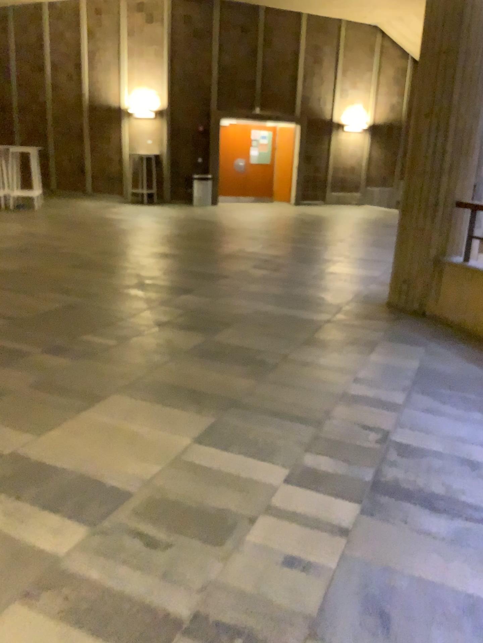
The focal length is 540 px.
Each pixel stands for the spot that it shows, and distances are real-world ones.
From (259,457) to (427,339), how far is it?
6.79 feet

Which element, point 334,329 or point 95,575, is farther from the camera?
point 334,329

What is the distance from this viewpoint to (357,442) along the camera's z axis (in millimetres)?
2359

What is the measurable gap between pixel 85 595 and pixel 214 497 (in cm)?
57

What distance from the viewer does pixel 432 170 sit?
4195 millimetres

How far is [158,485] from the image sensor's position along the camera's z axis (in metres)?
2.00

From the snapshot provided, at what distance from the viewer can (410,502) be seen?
1951mm

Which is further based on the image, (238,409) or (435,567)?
(238,409)

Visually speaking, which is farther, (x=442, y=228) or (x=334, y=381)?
(x=442, y=228)

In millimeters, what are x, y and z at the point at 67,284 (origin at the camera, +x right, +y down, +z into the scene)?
(-1560, -277, 4883)

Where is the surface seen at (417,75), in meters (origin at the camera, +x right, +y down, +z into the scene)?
(1.37, -1.86, 4.19)

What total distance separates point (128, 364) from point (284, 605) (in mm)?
1900

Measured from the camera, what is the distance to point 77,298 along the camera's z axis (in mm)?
4434

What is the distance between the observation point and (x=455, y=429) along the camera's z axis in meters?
2.52

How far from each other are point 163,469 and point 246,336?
5.50 feet

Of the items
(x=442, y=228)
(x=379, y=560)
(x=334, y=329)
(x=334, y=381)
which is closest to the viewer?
(x=379, y=560)

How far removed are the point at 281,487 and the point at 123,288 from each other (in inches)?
123

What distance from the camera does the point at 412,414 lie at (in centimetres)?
264

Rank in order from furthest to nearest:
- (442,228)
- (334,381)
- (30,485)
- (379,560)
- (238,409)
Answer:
1. (442,228)
2. (334,381)
3. (238,409)
4. (30,485)
5. (379,560)

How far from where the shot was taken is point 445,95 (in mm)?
4023

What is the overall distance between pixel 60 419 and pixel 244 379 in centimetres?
100

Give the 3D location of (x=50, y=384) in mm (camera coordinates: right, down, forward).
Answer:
(-1000, 368, 2840)

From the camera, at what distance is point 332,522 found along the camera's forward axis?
182 cm
